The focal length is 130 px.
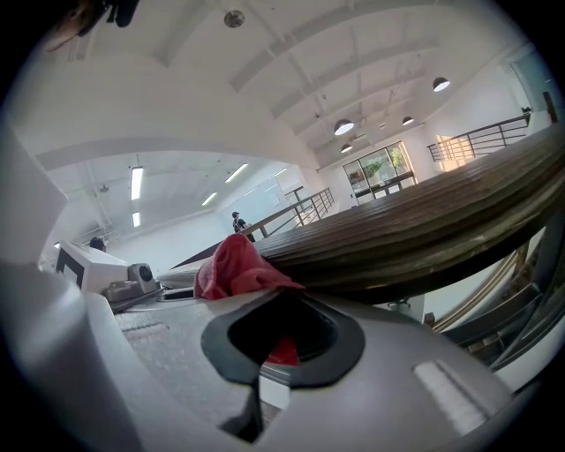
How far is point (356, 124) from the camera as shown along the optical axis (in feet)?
15.450

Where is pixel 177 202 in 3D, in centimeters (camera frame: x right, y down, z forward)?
(-502.8, -89.1, 505.3)

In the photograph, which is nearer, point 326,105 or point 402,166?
point 326,105

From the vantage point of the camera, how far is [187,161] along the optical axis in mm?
3345

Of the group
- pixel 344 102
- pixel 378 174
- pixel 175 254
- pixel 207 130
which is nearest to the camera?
pixel 207 130

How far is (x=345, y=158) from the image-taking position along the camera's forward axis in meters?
6.102

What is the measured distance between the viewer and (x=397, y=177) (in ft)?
18.287

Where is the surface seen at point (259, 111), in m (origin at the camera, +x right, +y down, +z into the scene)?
(-0.651, -2.577, 2.553)

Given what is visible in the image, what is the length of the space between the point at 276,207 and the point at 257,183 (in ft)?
4.492

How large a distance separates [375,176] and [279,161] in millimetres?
5762

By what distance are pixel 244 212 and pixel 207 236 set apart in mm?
2485

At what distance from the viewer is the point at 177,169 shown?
10.747 ft

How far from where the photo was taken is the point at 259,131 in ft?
7.921

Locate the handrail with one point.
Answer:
(424, 234)

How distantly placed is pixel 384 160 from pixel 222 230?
30.959 feet

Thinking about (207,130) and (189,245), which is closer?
(207,130)

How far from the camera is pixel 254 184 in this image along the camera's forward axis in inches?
215.31

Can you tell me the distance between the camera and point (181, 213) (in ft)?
17.005
